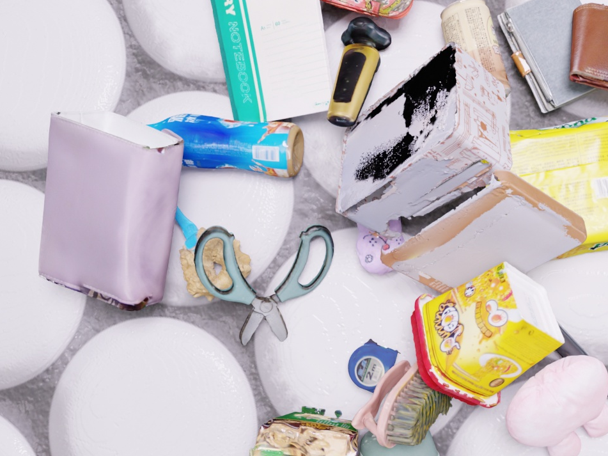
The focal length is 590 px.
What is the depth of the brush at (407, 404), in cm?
62.3
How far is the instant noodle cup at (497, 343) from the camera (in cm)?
61.1
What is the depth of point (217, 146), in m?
0.675
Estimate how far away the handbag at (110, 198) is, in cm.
66.5
